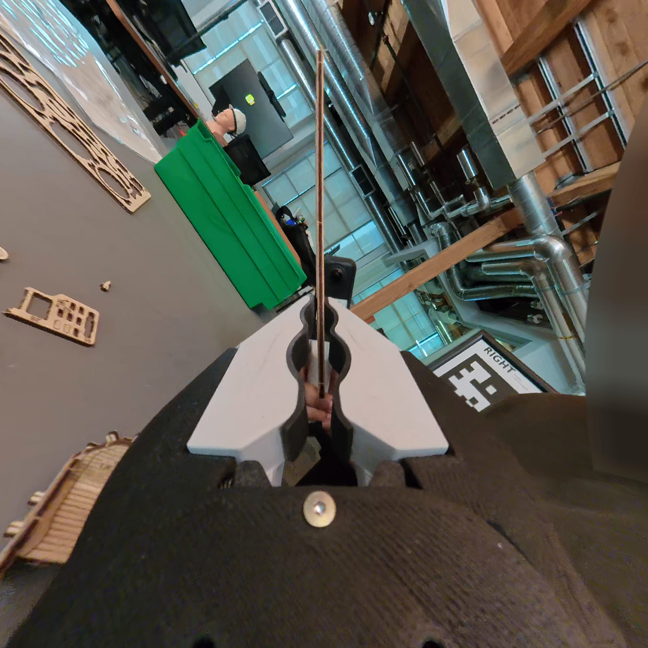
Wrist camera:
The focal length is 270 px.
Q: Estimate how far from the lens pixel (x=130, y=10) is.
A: 1.67 m
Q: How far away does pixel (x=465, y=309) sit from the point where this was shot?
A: 4.20 m
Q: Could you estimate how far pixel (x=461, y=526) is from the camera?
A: 0.05 m
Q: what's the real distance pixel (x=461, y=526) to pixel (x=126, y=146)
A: 0.52 m
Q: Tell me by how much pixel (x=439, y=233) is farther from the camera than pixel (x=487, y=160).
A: 1.56 m
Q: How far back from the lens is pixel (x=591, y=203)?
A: 2.47 m
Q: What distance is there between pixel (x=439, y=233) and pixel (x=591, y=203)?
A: 1.65 m
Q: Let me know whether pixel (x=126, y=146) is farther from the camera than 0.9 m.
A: nope
